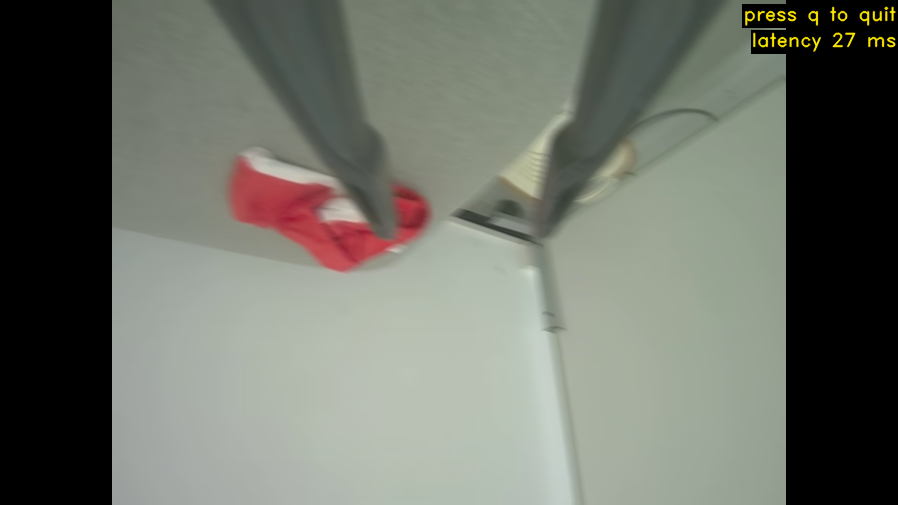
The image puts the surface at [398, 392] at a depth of 75.1cm.
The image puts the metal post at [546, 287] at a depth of 99.5cm.
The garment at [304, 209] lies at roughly 36.6cm from the camera.
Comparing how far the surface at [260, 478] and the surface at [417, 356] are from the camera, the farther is the surface at [417, 356].
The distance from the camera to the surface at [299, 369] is 66.6cm.
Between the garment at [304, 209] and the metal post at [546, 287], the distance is 77.7cm.
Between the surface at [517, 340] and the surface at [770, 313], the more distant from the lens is the surface at [517, 340].
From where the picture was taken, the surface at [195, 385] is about 57.7cm away.
